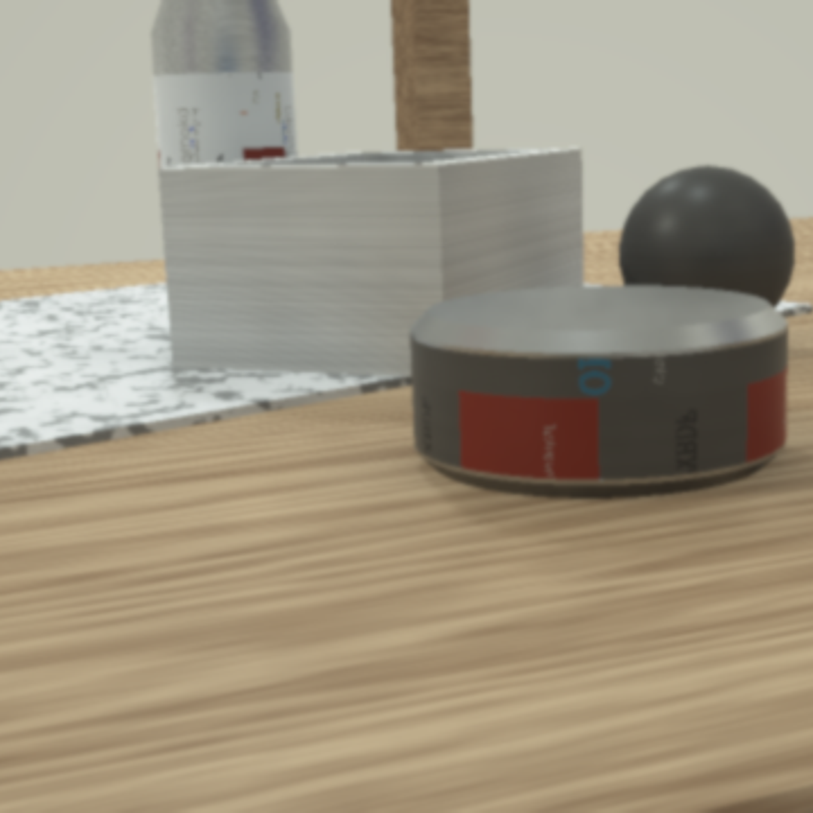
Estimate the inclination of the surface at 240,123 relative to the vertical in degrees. 0
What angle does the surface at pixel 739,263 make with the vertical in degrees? 1
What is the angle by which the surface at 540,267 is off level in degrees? 90
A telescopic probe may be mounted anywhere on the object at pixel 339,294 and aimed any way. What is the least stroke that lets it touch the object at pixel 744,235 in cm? 3.0
